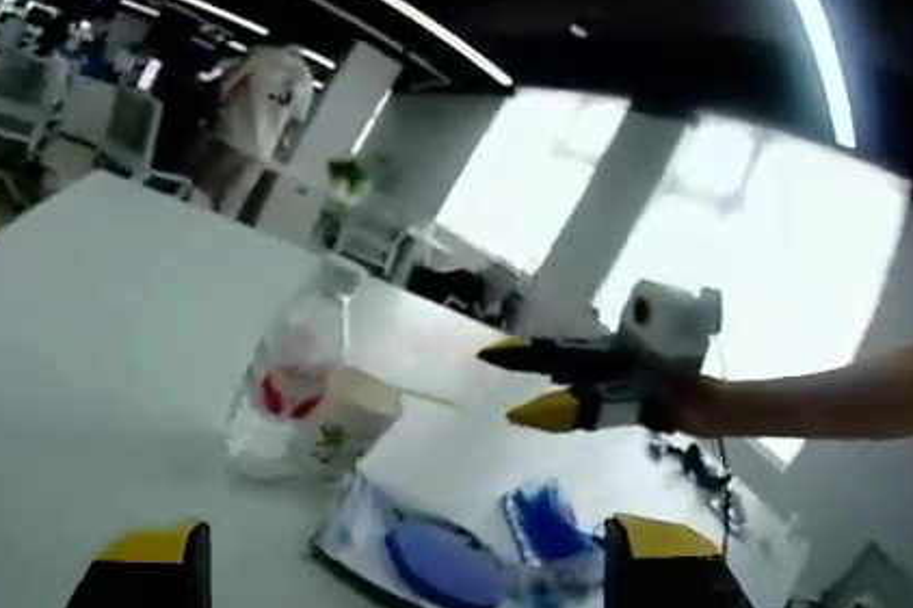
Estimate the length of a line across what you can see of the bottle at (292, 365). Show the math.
True size ≈ 5.6 cm
Endpoints: (255, 349), (328, 382)
Size in pixels = √((328 - 255)² + (382 - 349)²) = 80 px
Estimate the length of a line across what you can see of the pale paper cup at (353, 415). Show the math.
True size ≈ 9.9 cm
Endpoints: (315, 477), (375, 380)
Size in pixels = √((375 - 315)² + (477 - 380)²) = 114 px
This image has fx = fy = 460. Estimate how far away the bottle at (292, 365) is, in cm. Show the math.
Distance from the camera = focal length × true size / size in pixels = 460 × 5.6 / 80 = 32.2 cm
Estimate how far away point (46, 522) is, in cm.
18.7
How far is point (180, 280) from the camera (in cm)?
58.0
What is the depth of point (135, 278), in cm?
51.5
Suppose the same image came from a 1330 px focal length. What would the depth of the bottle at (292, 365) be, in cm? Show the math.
Distance from the camera = focal length × true size / size in pixels = 1330 × 5.6 / 80 = 93.1 cm
